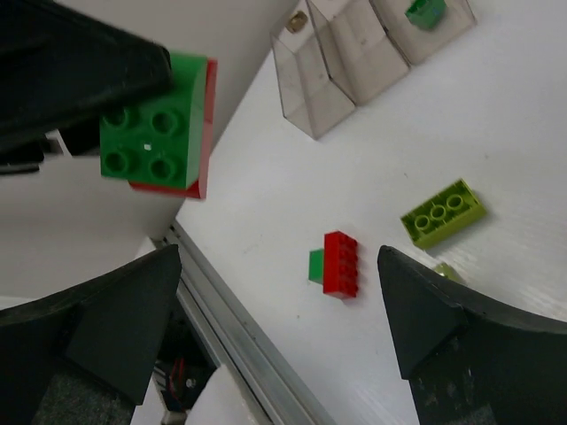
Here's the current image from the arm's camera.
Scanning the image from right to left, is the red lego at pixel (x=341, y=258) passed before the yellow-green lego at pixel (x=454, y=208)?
no
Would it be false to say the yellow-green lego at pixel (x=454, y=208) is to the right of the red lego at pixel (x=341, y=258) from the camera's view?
no
